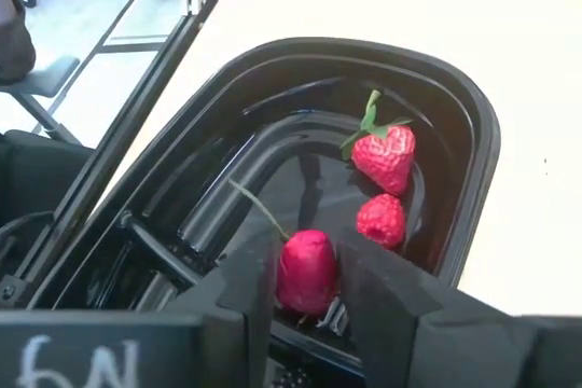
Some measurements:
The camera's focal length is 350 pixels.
Find the gripper displacement, left-right and up-down in the camera view, that aligns it with the strawberry.
A: 0.048 meters to the left / 0.011 meters up
B: 0.048 meters to the right / 0.011 meters up
B
Check whether the raspberry lies right of the TCP.
A: No
B: Yes
B
What's the distance from my viewpoint to the raspberry?
A: 0.170 meters
B: 0.082 meters
A
